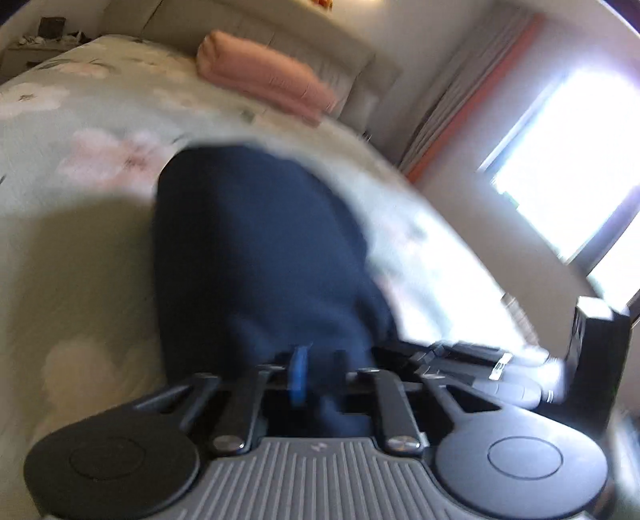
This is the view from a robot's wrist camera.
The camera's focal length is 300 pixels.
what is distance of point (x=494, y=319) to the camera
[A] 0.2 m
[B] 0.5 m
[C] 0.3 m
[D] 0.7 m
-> [D]
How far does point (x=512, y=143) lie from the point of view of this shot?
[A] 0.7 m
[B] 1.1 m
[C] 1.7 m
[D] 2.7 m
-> [C]
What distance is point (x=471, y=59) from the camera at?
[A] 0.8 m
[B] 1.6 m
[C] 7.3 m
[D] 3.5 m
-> [B]
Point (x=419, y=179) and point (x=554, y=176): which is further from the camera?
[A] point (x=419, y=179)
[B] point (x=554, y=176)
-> [A]
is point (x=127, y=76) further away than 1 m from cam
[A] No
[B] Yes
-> [A]
